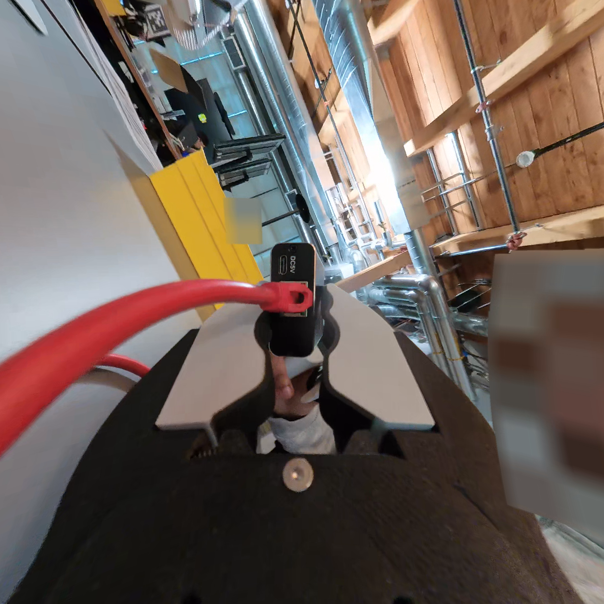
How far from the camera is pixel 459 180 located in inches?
114.38

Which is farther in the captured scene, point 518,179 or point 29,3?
point 518,179

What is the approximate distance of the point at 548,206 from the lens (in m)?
2.241

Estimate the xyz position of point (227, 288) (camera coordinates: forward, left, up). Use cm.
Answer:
(7.0, 2.0, 0.4)

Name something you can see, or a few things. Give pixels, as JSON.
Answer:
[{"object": "black switch", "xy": [293, 318]}]

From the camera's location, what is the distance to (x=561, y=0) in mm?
1689

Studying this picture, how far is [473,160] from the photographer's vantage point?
2.685 metres

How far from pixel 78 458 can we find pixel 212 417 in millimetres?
59

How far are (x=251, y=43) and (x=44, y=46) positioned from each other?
651.2 cm

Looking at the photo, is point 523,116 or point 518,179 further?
point 518,179

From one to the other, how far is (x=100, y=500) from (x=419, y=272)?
3.293 m

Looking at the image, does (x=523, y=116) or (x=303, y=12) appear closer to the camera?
(x=523, y=116)

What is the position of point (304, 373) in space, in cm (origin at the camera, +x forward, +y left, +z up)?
(30.1, -0.4, -8.5)

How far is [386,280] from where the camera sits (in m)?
3.375

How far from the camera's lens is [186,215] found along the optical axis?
44.0 cm

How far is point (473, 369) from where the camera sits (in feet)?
10.468

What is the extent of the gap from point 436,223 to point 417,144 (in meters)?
1.070

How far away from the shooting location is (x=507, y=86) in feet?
6.425
